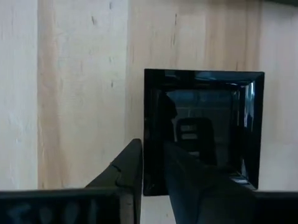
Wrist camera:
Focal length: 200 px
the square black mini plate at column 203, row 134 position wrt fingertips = 25 mm to the right / 9 mm up / 0 mm back
